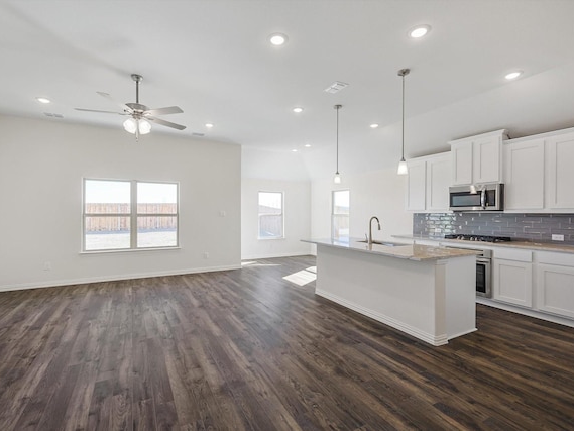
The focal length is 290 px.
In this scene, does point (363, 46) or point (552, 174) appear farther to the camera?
point (552, 174)

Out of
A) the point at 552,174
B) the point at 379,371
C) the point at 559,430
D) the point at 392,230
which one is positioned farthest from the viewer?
the point at 392,230

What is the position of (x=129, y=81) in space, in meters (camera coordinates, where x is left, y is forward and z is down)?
(1.96, 3.53, -1.66)

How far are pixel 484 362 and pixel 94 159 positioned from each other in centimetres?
670

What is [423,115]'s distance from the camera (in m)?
4.80

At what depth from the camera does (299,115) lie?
4.84 m

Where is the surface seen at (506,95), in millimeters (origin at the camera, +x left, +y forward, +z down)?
(-2887, 3845, -1578)

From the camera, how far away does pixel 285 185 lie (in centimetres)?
912

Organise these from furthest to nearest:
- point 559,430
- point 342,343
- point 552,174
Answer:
point 552,174
point 342,343
point 559,430

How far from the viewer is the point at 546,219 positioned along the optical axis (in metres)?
4.24

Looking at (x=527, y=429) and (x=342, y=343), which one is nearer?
(x=527, y=429)

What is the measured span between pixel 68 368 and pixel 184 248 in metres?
3.90

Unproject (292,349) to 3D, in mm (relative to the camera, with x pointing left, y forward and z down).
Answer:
(-48, 2919, 1361)

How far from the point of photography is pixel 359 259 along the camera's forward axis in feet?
13.2

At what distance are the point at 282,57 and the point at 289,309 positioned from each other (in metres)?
3.21

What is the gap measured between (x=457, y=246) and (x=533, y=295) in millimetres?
1103

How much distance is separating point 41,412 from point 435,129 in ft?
19.6

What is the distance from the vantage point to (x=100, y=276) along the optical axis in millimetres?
5609

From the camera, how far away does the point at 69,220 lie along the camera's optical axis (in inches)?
210

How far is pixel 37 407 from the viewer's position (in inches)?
79.6

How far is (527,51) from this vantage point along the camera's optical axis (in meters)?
2.92

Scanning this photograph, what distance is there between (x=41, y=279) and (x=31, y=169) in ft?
6.53

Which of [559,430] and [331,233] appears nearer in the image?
[559,430]
